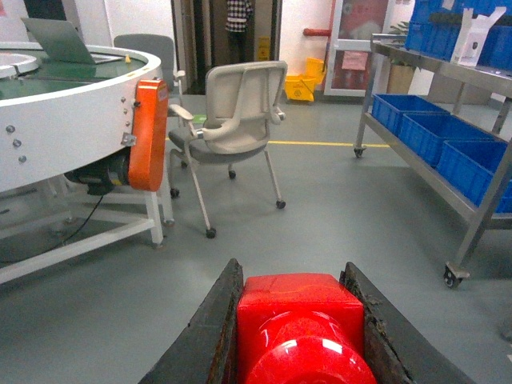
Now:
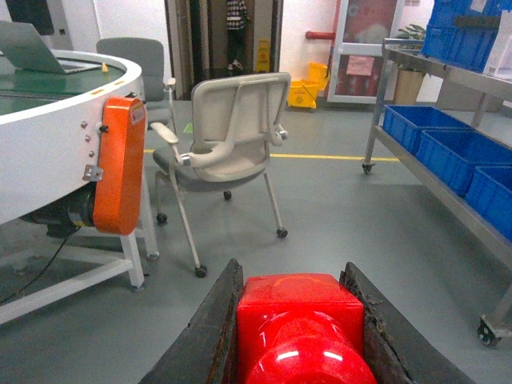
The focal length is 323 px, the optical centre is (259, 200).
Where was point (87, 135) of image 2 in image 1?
[125, 108]
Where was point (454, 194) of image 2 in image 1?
[427, 166]
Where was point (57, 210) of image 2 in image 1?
[98, 171]
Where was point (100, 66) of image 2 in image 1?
[123, 58]
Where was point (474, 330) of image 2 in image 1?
[441, 276]
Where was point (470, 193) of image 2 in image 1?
[440, 163]
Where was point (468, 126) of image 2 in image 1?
[445, 111]
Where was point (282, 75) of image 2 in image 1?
[280, 63]
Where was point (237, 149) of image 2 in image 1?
[242, 125]
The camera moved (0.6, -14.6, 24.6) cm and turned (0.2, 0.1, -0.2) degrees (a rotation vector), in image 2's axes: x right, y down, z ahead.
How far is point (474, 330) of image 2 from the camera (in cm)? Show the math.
Same point in image 1: (441, 276)
Lens distortion: small
Corrected for the turn = (441, 276) rotated by (-0.2, -0.1, 0.2) degrees = (440, 278)
Shift in y = 278 - 330 = -52 px
Pixels from centre = 278 - 200 = 78 px
Depth = (focal length * move down - pixels from centre * move ahead) / shift = (323 * (-14.6) - 78 * 24.6) / (-52) = (-4715.8 - 1918.8) / (-52) = -6634.6 / (-52) = 127.6 cm
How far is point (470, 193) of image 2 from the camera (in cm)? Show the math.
Same point in image 1: (440, 163)
Lens distortion: small
Corrected for the turn = (440, 163) rotated by (-0.2, -0.1, 0.2) degrees = (439, 165)
Shift in x = 439 - 470 = -31 px
Pixels from centre = 439 - 259 = 180 px
Depth = (focal length * move right - pixels from centre * move ahead) / shift = (323 * 0.6 - 180 * 24.6) / (-31) = (193.8 - 4428) / (-31) = -4234.2 / (-31) = 136.6 cm
